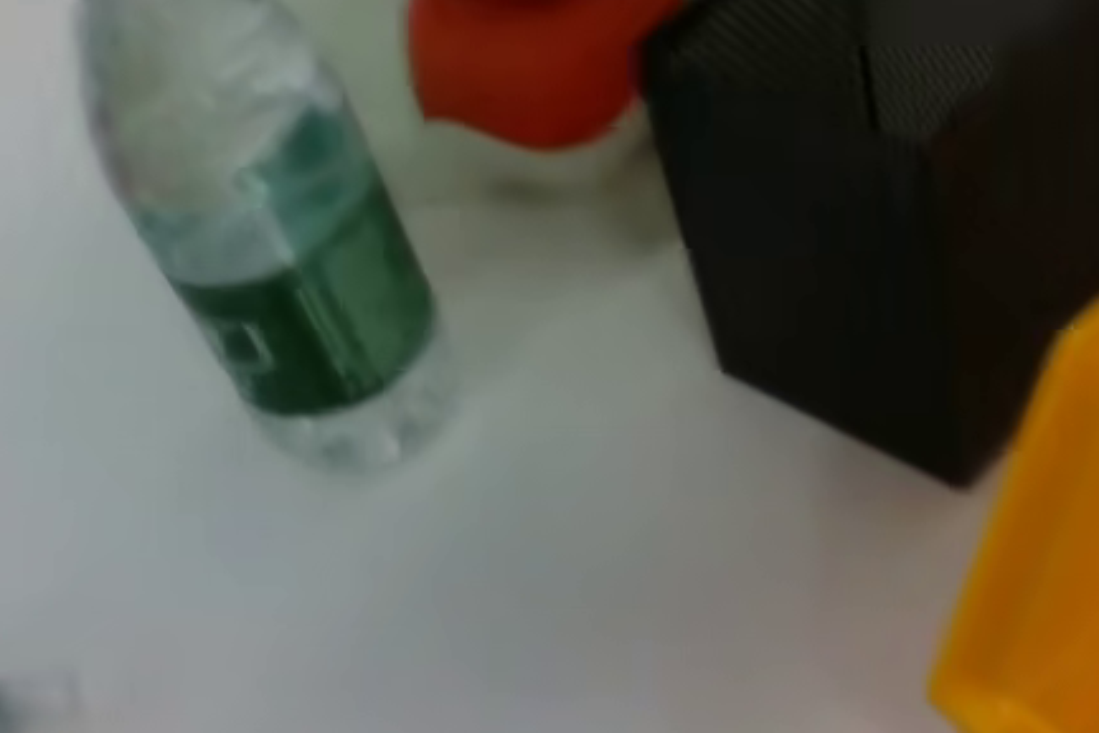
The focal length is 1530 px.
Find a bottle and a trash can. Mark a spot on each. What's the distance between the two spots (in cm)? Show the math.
Bottle: pixel (270, 254), depth ≈ 35.4 cm
Trash can: pixel (1079, 686), depth ≈ 25.1 cm
Gap across the image ≈ 15.7 cm
Depth gap = 35.4 - 25.1 = 10.3 cm
Straight-line distance = sqrt(gap across the image^2 + depth gap^2) = sqrt(15.7^2 + 10.3^2) = 18.8 cm
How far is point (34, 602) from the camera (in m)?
0.422
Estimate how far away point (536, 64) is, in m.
0.438
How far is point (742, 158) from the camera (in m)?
0.317
